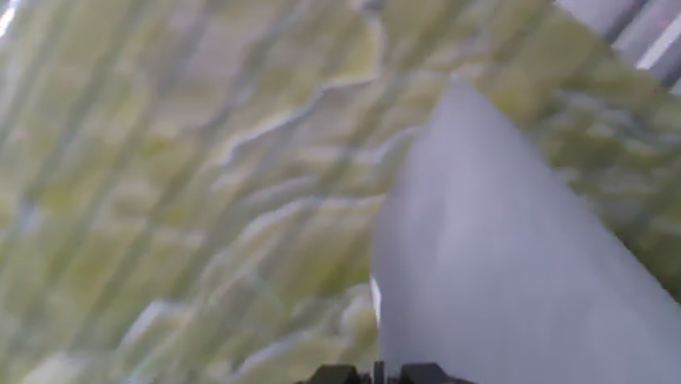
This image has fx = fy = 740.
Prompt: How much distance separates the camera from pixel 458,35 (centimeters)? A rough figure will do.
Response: 40 centimeters

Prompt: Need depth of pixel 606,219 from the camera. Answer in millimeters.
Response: 407 millimeters

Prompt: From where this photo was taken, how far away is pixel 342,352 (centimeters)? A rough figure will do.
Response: 48 centimeters

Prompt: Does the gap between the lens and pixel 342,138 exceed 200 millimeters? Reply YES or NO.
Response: YES

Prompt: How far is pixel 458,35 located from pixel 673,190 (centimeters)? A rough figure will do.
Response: 15 centimeters

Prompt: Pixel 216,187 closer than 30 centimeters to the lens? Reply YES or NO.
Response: NO

